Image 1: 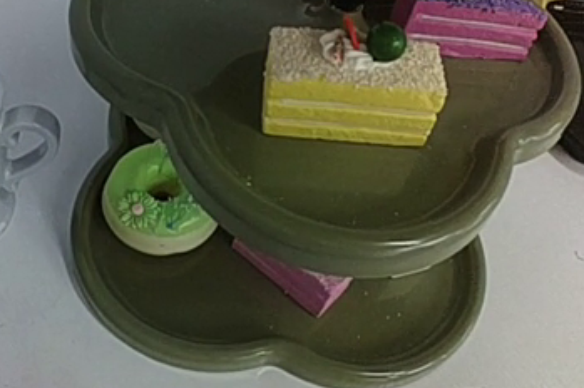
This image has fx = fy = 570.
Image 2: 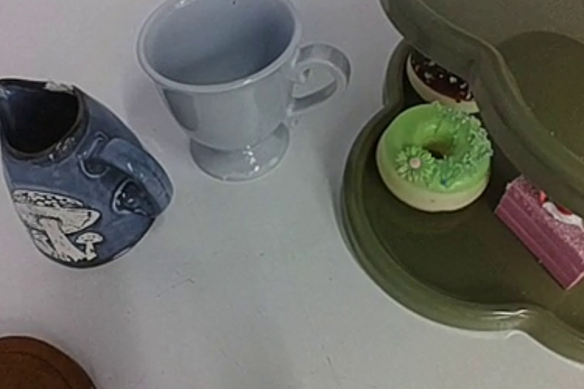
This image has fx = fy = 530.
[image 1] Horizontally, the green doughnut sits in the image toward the left.
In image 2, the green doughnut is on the right.
